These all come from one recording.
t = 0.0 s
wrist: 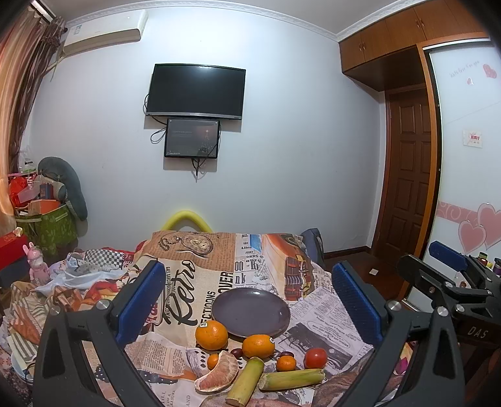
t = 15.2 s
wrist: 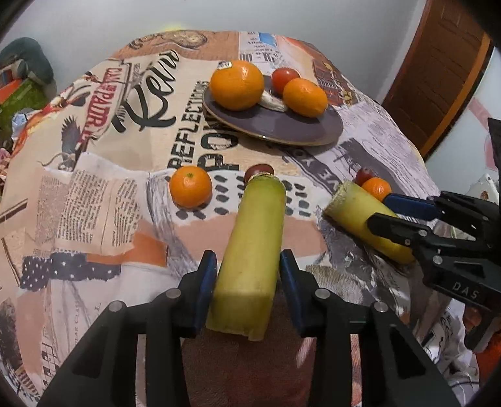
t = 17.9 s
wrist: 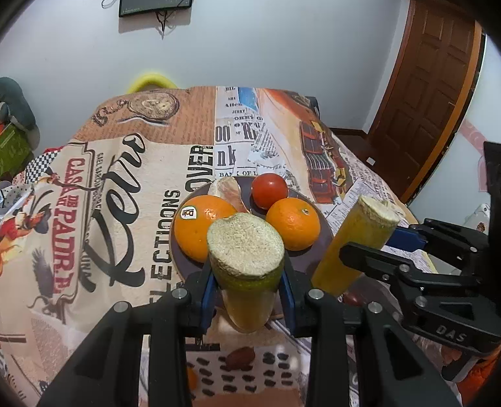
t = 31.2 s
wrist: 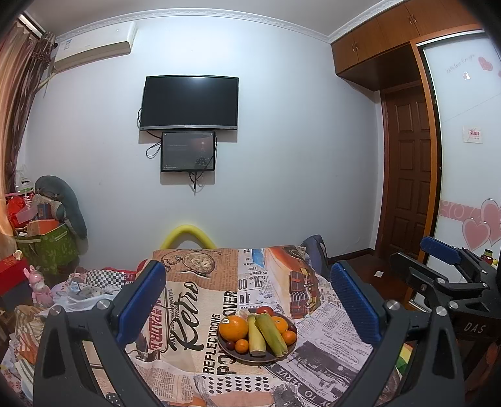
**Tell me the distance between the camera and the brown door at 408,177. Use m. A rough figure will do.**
1.6

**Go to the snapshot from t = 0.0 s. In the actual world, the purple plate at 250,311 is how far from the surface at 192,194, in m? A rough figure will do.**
1.2

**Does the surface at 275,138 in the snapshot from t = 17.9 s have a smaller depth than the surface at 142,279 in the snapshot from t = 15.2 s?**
no

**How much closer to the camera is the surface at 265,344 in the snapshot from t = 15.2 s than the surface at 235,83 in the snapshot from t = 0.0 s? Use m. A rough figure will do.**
1.3

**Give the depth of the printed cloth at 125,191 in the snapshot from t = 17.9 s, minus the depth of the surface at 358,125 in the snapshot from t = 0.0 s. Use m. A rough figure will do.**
-1.6

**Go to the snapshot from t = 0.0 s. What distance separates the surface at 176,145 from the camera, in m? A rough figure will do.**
1.3

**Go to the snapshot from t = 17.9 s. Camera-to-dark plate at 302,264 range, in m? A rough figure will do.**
0.2

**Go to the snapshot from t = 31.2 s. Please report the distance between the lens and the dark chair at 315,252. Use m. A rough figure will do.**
1.6

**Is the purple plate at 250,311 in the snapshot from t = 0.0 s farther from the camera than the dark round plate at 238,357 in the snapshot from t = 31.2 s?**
yes

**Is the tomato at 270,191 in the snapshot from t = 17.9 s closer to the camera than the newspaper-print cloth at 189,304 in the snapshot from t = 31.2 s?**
yes

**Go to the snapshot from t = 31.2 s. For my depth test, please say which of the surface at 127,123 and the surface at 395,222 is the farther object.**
surface at 395,222

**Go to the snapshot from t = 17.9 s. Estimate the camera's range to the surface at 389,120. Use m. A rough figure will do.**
1.6

